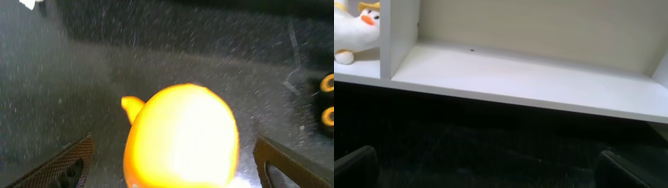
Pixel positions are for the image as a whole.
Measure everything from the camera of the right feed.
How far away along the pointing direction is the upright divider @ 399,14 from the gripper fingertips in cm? Approx. 22 cm.
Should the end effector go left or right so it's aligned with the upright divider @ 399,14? For the upright divider @ 399,14, it's left.
